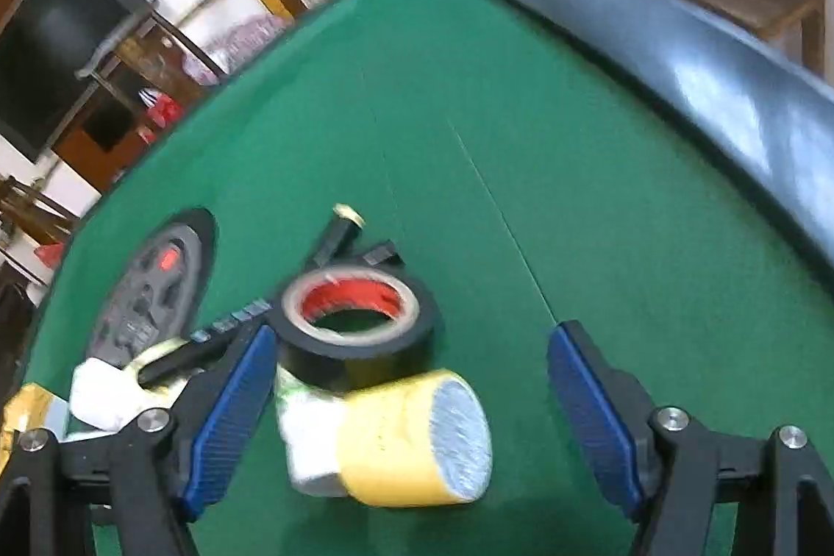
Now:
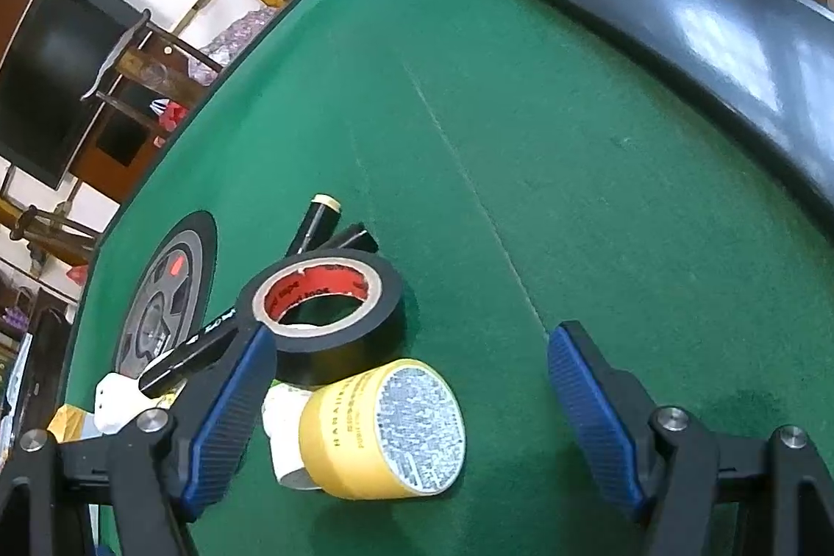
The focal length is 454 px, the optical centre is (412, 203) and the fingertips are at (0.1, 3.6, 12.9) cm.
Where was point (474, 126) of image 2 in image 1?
[506, 160]
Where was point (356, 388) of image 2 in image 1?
[405, 396]
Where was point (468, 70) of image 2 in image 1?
[500, 107]
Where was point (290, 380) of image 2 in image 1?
[320, 384]
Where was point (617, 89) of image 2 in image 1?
[642, 139]
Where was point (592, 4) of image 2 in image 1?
[618, 57]
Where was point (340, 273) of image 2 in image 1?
[372, 287]
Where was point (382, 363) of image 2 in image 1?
[416, 374]
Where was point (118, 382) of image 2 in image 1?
[101, 370]
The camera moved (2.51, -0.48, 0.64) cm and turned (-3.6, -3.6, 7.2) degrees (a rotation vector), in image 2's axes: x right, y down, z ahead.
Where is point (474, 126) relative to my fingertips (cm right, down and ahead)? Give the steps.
Same point in image 1: (506, 160)
Lens distortion: small
Without the rotation = (506, 160) rotated by (3.6, 3.6, -7.2) degrees = (529, 117)
Parallax in x = 529 - 474 = 55 px
Pixels from centre = 529 - 412 = 117 px
Depth = (focal length × move right - pixels from centre × move ahead) / parallax = (454 × 2.51 - 117 × 0.64) / 55 = (1139.54 - 74.88) / 55 = 1064.66 / 55 = 19.4 cm
Right of the camera = (x - centre x) × depth / focal length = (474 - 412) × 19.4 / 454 = 2.6 cm
Down from the camera = (y - centre y) × depth / focal length = (126 - 203) × 19.4 / 454 = -3.3 cm
From the fingertips = (right, down, depth) - fingertips = (2.6, -3.3, 19.4) - (0.1, 3.6, 12.9) = (2.5, -6.9, 6.5) cm
Between the fingers? no
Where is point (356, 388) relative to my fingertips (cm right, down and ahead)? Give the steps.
Same point in image 1: (405, 396)
Lens distortion: small
Without the rotation = (405, 396) rotated by (3.6, 3.6, -7.2) degrees = (455, 361)
Parallax in x = 455 - 356 = 99 px
Pixels from centre = 455 - 412 = 43 px
Depth = (focal length × move right - pixels from centre × move ahead) / parallax = (454 × 2.51 - 43 × 0.64) / 99 = (1139.54 - 27.52) / 99 = 1112.02 / 99 = 11.2 cm
Right of the camera ≈ -1.5 cm
Down from the camera ≈ 4.9 cm
From the fingertips = (right, down, depth) - fingertips = (-1.5, 4.9, 11.2) - (0.1, 3.6, 12.9) = (-1.6, 1.3, -1.7) cm
Between the fingers? yes
